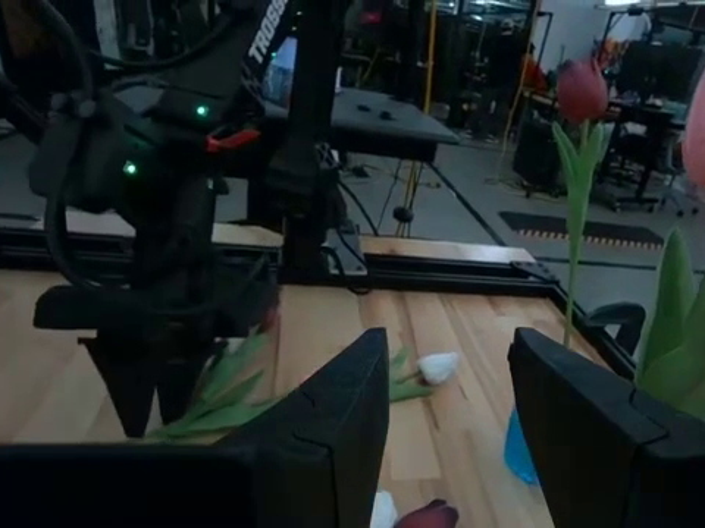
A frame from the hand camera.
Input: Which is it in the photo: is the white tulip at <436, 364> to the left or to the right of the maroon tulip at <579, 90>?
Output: Left.
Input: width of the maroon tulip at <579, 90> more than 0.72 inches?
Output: Yes.
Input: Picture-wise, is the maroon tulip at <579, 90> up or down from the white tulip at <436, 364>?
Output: Up.
